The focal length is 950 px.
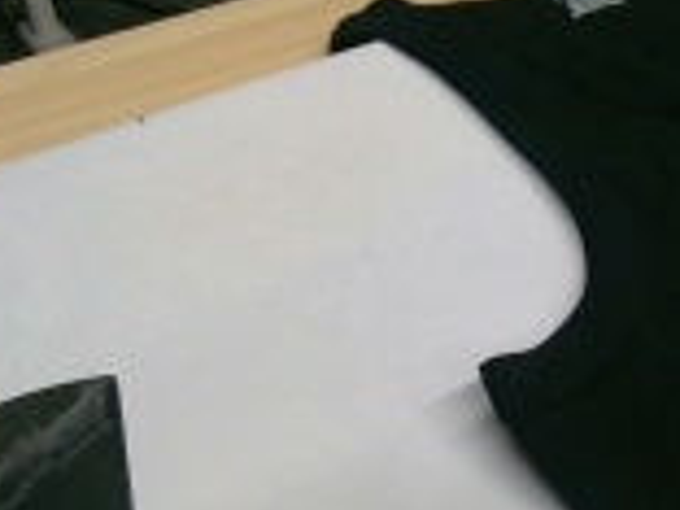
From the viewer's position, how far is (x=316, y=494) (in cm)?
24.5

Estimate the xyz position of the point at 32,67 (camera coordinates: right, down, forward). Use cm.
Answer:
(-12.7, -7.8, 44.2)

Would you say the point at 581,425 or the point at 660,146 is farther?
the point at 660,146

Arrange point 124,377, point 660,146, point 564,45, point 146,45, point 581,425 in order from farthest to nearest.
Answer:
point 146,45 > point 564,45 > point 660,146 > point 124,377 > point 581,425

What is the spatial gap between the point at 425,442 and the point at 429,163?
0.405 ft

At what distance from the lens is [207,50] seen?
1.474 ft

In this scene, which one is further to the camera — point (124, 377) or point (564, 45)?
point (564, 45)

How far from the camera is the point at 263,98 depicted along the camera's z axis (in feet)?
1.239

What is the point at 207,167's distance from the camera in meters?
0.348

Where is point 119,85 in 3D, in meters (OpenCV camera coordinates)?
(-0.090, -0.070, 0.431)

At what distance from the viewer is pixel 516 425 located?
252mm

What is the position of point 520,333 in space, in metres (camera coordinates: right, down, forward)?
(0.055, 0.024, 0.282)

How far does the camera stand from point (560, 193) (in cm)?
32.6

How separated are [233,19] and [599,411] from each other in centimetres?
28.8

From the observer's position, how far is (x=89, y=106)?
0.419 meters

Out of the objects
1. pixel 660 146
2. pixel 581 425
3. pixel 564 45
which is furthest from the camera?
pixel 564 45

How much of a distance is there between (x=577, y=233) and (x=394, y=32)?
0.456 feet

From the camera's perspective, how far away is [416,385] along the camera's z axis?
0.270 metres

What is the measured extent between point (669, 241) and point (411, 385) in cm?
10.2

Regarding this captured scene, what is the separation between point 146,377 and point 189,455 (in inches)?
1.24

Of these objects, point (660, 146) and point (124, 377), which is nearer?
point (124, 377)

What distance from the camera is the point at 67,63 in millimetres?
443

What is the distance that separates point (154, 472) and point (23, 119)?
208mm
